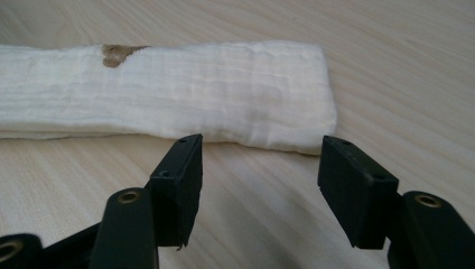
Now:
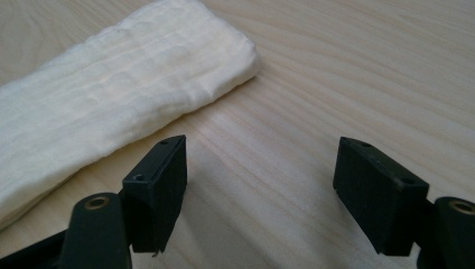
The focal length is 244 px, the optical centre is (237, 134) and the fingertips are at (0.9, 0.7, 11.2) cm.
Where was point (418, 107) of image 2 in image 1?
[416, 123]
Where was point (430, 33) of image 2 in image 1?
[432, 57]
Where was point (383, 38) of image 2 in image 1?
[389, 61]
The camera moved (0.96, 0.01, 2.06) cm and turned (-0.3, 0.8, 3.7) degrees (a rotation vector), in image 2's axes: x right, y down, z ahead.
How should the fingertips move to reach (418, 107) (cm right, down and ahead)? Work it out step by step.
In image 1: (416, 123)
Lens distortion: small
Corrected for the turn = (416, 123) rotated by (0.3, -0.8, -3.7) degrees = (410, 111)
Parallax in x = 410 - 418 = -8 px, too small to triangulate
Estimated depth ~ 12.7 cm
Right of the camera = (x - centre x) * depth / focal length = (418 - 237) * 12.7 / 244 = 9.4 cm
Down from the camera = (y - centre y) * depth / focal length = (107 - 134) * 12.7 / 244 = -1.4 cm
Offset = (right, down, depth) - fingertips = (9.4, -1.4, 12.7) - (0.9, 0.7, 11.2) = (8.5, -2.1, 1.5) cm
If I closed now, would that point be between the fingertips? no
